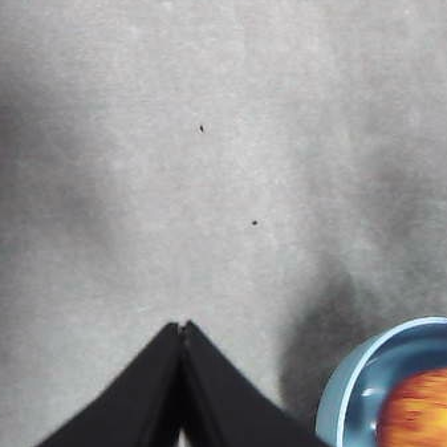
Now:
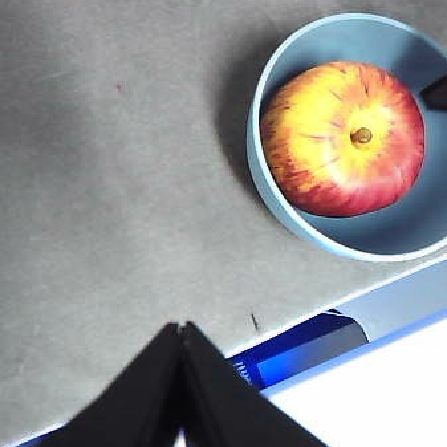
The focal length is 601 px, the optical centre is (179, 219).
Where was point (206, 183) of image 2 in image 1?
hidden
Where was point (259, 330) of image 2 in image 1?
out of view
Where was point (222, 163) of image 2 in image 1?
hidden
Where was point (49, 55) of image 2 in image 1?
[136, 286]
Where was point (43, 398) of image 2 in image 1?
out of view
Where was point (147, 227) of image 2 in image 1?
out of view
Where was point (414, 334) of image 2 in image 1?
out of view
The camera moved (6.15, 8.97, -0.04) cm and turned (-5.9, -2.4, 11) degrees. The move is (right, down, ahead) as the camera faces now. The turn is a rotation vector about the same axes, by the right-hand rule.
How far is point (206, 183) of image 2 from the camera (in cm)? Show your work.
Same point in image 1: hidden, so can't triangulate
Estimated depth ≈ 31.5 cm
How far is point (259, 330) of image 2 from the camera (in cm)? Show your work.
Same point in image 1: out of view, so can't triangulate
Estimated depth ≈ 30.5 cm
